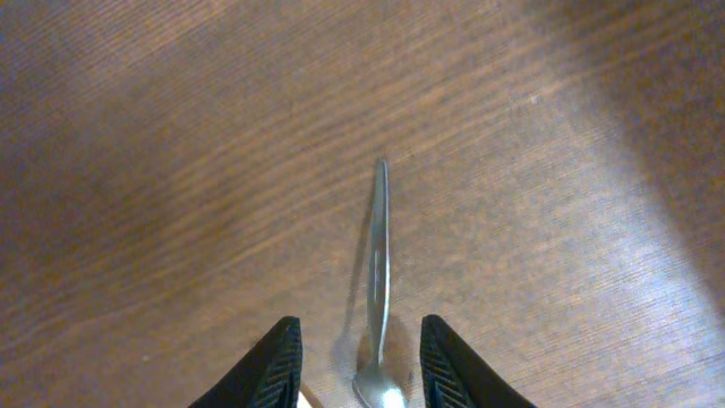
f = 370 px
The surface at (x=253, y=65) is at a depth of 17.3 centimeters.
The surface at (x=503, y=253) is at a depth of 16.3 centimeters.
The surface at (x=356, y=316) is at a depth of 17.7 centimeters.
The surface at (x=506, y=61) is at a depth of 15.5 centimeters.
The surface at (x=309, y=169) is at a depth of 17.2 centimeters.
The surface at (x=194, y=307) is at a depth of 19.0 centimeters.
